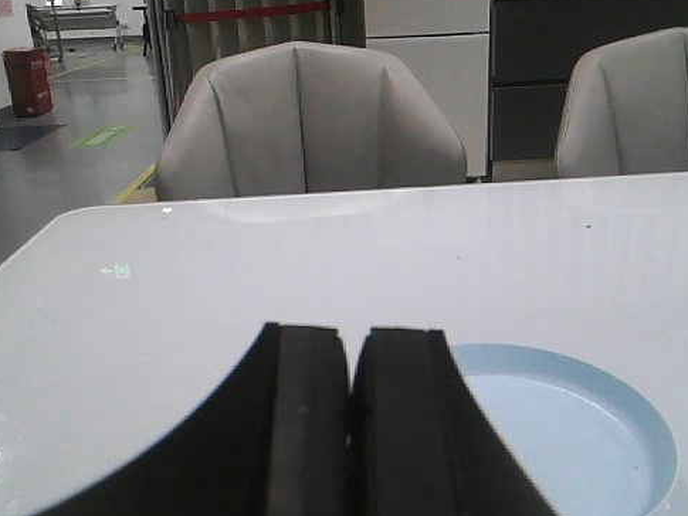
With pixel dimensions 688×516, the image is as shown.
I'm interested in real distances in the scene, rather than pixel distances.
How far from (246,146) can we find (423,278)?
0.583m

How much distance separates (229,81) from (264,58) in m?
0.076

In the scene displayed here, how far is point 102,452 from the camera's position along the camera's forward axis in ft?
1.425

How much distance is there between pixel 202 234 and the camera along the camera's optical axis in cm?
79.5

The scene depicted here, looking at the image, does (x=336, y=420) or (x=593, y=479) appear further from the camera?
(x=593, y=479)

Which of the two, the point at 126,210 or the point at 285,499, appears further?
the point at 126,210

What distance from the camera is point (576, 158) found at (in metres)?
0.999

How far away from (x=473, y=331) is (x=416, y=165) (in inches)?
23.70

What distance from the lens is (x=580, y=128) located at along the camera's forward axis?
1.019 m

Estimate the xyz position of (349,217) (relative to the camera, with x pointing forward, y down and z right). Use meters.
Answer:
(0.827, -0.048, 0.007)

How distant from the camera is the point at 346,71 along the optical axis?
3.791ft

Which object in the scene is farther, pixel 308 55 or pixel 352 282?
pixel 308 55

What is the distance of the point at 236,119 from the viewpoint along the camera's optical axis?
3.722 ft

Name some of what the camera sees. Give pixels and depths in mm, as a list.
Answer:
- plate [582,437]: 422 mm

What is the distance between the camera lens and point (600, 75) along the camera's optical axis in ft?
3.482

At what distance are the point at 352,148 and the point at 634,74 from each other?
45.9 centimetres

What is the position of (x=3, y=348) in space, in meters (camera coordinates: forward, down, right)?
(0.569, 0.071, -0.271)

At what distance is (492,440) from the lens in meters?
0.088
